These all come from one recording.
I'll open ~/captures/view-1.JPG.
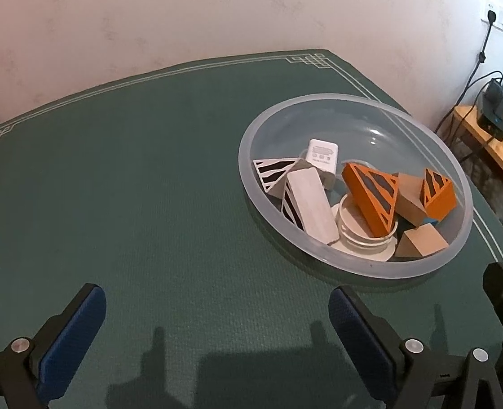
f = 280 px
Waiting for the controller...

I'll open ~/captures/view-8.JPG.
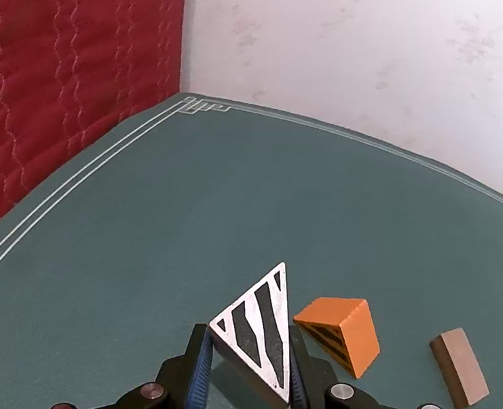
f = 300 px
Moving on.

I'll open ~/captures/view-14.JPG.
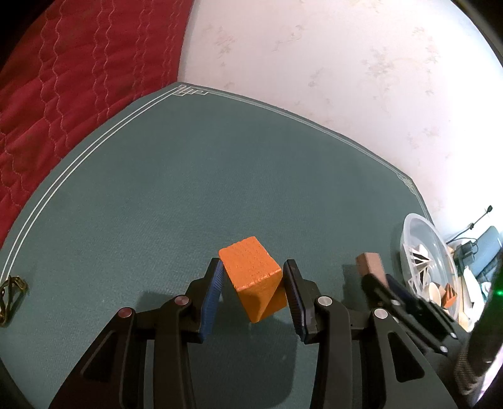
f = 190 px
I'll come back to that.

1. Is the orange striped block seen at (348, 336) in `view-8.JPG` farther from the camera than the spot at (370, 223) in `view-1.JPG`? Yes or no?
no
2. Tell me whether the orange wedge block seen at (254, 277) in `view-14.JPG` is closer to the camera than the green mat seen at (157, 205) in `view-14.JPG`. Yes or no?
yes
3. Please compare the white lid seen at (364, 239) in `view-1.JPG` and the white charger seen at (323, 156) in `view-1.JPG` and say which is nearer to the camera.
the white lid
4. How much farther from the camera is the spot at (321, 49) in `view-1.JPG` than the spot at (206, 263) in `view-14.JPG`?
0.333 metres
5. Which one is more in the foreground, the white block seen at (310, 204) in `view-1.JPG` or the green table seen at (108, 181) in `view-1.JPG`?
the white block
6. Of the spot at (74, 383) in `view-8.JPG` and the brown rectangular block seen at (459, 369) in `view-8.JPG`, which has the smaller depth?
the spot at (74, 383) in `view-8.JPG`
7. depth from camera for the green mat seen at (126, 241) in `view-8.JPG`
0.221 metres
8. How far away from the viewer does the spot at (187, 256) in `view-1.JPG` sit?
0.206 metres
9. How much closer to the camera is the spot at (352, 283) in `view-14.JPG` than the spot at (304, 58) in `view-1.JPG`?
0.272 metres
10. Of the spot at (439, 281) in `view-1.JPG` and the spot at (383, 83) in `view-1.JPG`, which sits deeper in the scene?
the spot at (383, 83) in `view-1.JPG`
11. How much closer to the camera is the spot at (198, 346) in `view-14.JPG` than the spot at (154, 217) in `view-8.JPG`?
0.130 metres
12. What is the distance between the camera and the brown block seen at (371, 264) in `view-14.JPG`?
0.161 metres
